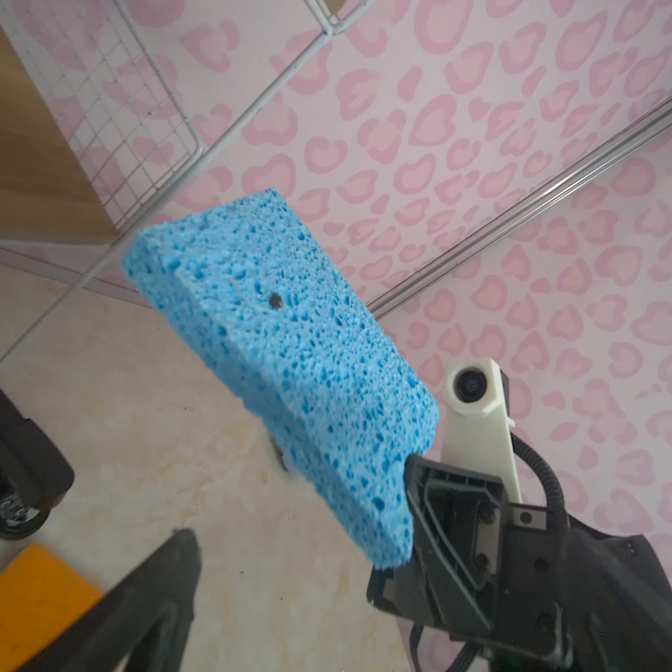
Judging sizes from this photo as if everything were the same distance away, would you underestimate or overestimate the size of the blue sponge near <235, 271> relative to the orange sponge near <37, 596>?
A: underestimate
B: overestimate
B
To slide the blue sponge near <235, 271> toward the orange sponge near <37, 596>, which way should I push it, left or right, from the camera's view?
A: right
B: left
B
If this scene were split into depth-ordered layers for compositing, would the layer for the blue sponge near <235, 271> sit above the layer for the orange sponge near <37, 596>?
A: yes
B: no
A
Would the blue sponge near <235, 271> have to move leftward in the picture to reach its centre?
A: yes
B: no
B
